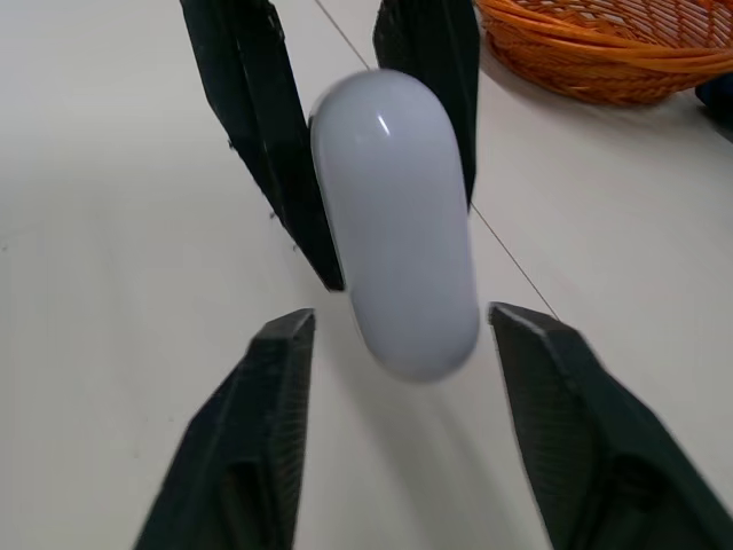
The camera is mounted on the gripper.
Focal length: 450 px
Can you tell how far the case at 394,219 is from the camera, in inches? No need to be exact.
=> That's 3 inches.
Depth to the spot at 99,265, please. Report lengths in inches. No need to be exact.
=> I'd say 9 inches.
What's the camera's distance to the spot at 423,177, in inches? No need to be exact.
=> Maybe 3 inches.
